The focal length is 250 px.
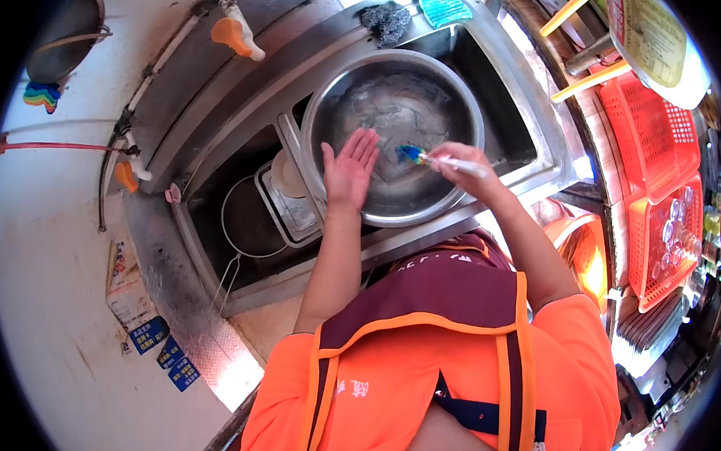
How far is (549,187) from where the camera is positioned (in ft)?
1.179

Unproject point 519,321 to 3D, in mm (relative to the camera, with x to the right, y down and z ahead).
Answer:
(133, 79, 164)

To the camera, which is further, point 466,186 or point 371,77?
point 371,77

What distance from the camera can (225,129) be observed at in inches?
20.11

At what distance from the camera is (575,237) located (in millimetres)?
608

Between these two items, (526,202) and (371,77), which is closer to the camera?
(371,77)

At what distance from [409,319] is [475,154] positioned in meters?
0.267

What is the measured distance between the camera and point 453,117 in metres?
0.425

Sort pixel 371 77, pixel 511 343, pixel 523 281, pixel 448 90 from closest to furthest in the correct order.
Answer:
pixel 511 343
pixel 523 281
pixel 448 90
pixel 371 77

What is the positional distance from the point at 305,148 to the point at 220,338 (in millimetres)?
623

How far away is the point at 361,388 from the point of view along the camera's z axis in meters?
0.176

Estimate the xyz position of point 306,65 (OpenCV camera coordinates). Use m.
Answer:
(-0.117, -0.343, 0.439)

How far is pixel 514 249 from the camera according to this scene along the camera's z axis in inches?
11.80

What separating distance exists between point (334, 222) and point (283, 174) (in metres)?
0.354

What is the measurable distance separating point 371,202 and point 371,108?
202 millimetres

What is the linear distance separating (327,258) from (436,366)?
0.235 metres

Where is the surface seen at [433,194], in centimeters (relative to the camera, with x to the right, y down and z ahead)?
(14.7, -6.4, 48.5)

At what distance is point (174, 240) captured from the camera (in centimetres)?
62.3

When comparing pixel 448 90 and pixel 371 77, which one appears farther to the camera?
pixel 371 77

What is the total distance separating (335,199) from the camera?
39.9 cm

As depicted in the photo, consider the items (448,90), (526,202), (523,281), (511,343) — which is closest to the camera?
(511,343)

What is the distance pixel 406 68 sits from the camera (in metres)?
0.406

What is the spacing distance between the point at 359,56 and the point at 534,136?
369 mm
